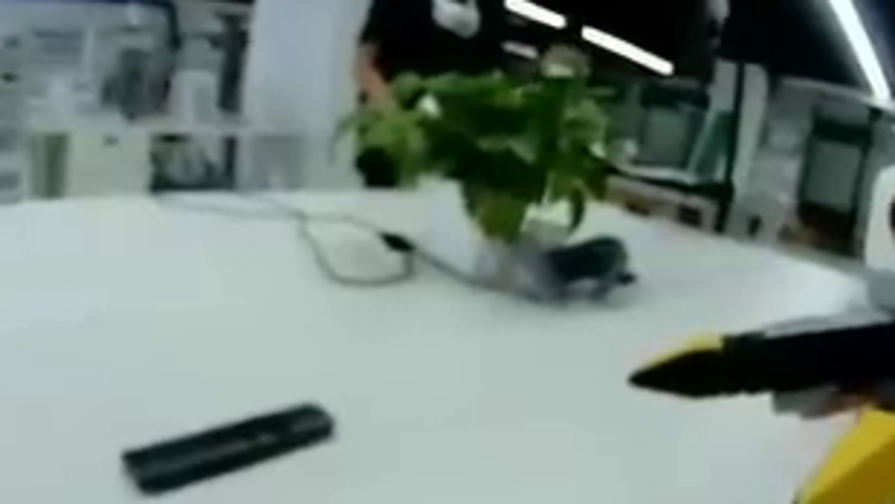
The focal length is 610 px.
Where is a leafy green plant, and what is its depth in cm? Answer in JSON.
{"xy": [522, 143], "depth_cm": 74.7}
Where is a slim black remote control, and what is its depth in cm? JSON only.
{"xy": [169, 464], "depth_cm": 33.7}
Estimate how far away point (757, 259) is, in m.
1.350
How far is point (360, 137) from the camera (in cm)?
84.2
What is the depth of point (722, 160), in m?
1.945
